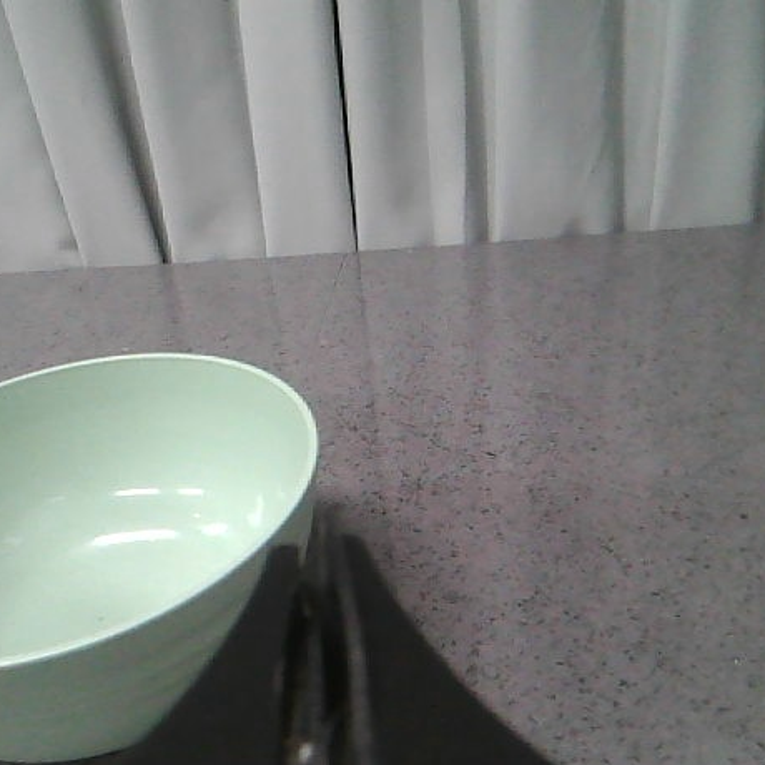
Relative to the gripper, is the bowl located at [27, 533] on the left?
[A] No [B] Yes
[B] Yes
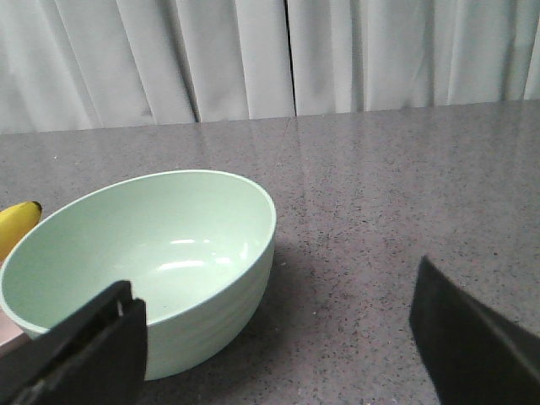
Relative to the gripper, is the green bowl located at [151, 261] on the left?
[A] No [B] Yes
[B] Yes
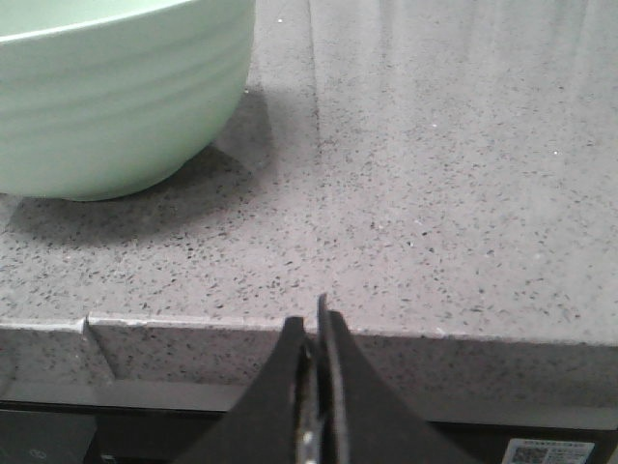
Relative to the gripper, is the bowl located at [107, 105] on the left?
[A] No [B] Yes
[B] Yes
